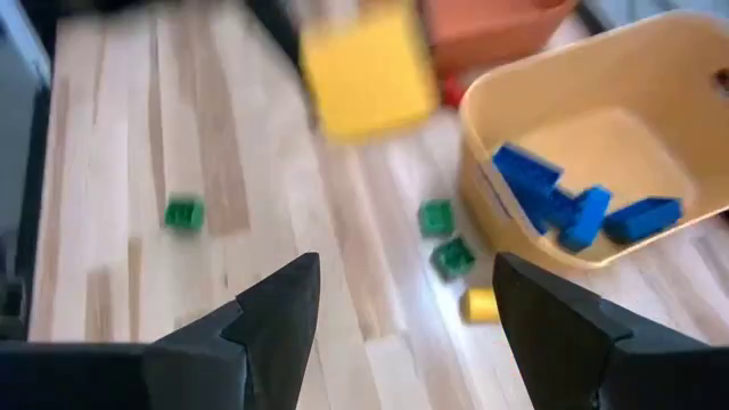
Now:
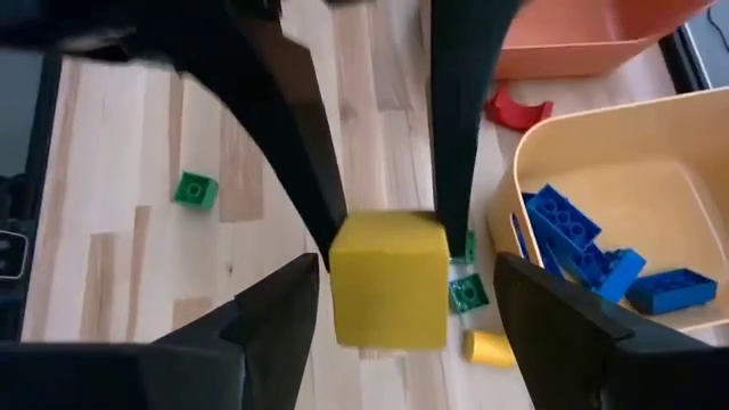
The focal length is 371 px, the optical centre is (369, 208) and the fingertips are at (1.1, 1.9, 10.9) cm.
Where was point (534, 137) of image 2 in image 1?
[480, 89]
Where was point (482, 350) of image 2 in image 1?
[478, 306]
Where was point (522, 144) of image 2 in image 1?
[468, 96]
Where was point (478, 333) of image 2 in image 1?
[473, 292]
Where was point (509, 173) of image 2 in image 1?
[466, 133]
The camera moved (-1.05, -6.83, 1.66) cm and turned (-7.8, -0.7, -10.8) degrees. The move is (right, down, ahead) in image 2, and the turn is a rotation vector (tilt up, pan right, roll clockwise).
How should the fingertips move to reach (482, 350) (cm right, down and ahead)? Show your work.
In image 1: (478, 306)
Lens distortion: small
With the camera's turn undone = (478, 306) rotated by (7.8, 0.7, 10.8) degrees = (465, 272)
Disparity in y = 272 − 350 = -78 px
Pixels from centre = 272 − 208 = 64 px
Depth = (focal length × move down − pixels from centre × move ahead) ÷ disparity = (371 × (-6.83) − 64 × 1.66) ÷ (-78) = (-2533.93 − 106.24) ÷ (-78) = -2640.17 ÷ (-78) = 33.8 cm
Right of the camera = (x − centre x) × depth ÷ focal length = (482 − 369) × 33.8 ÷ 371 = 10.3 cm
Down from the camera = (y − centre y) × depth ÷ focal length = (350 − 208) × 33.8 ÷ 371 = 12.9 cm
From the fingertips = (right, down, depth) − fingertips = (10.3, 12.9, 33.8) − (1.1, 1.9, 10.9) = (9.2, 11.0, 22.9) cm
Would closing now pinch that exact spot? no
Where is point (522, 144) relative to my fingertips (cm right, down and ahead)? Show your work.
In image 1: (468, 96)
Lens distortion: small
With the camera's turn undone = (468, 96) rotated by (7.8, 0.7, 10.8) degrees = (503, 61)
Disparity in y = 61 − 144 = -83 px
Pixels from centre = 61 − 208 = -147 px
Depth = (focal length × move down − pixels from centre × move ahead) ÷ disparity = (371 × (-6.83) − (-147) × 1.66) ÷ (-83) = (-2533.93 − (-244.02)) ÷ (-83) = -2289.91 ÷ (-83) = 27.6 cm
Right of the camera = (x − centre x) × depth ÷ focal length = (522 − 369) × 27.6 ÷ 371 = 11.4 cm
Down from the camera = (y − centre y) × depth ÷ focal length = (144 − 208) × 27.6 ÷ 371 = -4.8 cm
From the fingertips = (right, down, depth) − fingertips = (11.4, -4.8, 27.6) − (1.1, 1.9, 10.9) = (10.3, -6.7, 16.7) cm
Would closing now pinch that exact spot? no
